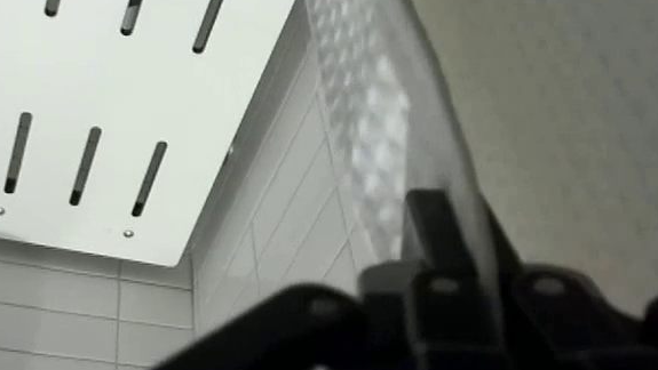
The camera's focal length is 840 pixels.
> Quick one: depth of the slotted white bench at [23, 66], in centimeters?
102
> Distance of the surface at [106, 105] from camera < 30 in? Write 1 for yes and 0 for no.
0
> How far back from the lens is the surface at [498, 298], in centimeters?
13
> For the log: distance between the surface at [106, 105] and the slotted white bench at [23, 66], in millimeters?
114
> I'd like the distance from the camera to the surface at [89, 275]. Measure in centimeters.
132
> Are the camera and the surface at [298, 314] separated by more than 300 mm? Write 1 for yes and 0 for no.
0
